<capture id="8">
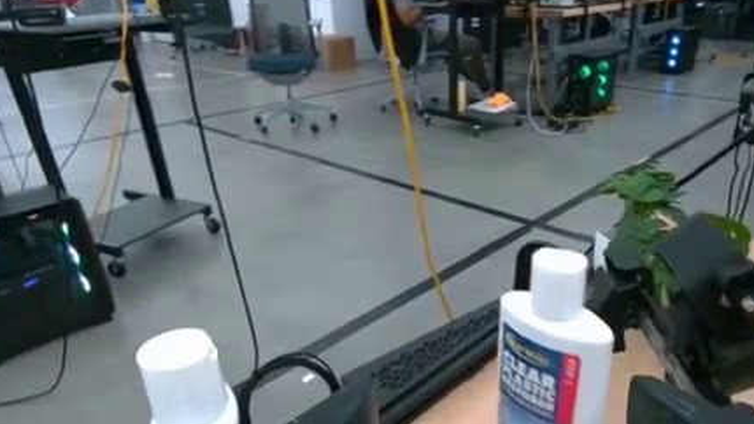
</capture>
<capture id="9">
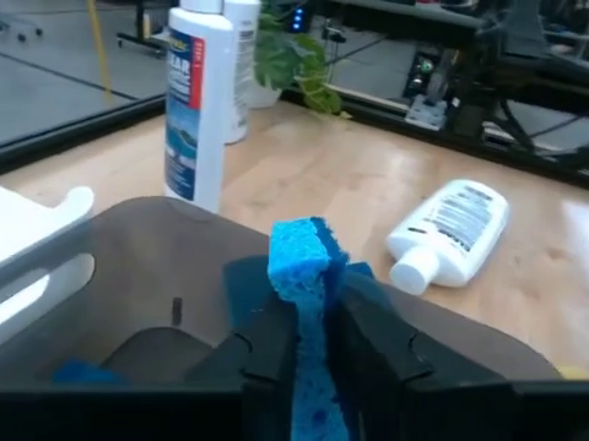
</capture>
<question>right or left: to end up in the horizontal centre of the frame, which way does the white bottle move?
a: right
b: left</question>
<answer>b: left</answer>
